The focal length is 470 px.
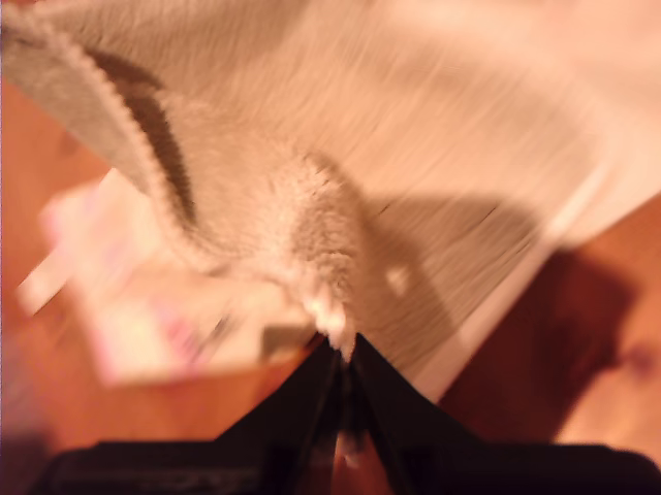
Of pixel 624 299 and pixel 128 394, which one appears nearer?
pixel 624 299

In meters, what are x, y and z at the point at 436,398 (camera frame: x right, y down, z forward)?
(0.054, 0.083, 0.257)

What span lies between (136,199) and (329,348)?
0.271 metres

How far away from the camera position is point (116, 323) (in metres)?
0.325

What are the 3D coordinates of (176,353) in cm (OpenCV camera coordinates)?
(-10.5, 6.9, 30.7)

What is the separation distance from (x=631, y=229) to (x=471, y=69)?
12.7 cm

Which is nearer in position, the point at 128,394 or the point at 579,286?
the point at 579,286

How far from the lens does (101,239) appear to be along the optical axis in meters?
0.344

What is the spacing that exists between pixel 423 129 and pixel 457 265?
8.5cm

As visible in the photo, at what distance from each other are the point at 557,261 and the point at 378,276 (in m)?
0.097

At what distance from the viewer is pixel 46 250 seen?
1.170 feet

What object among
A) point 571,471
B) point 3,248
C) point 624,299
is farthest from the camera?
point 3,248

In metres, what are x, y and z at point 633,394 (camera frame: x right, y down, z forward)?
(0.146, 0.073, 0.232)

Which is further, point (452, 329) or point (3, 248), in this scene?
point (3, 248)

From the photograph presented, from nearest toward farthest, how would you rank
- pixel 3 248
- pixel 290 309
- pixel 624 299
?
1. pixel 624 299
2. pixel 290 309
3. pixel 3 248

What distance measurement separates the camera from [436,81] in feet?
0.933

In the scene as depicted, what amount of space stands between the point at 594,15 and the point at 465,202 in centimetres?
13.5

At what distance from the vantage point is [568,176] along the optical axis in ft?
0.852

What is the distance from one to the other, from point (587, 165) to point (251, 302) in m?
0.211

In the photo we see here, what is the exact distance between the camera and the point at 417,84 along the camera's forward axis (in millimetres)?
285

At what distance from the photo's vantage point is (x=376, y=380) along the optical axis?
101mm

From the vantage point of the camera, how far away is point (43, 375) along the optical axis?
335mm

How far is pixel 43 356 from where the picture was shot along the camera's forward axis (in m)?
0.338
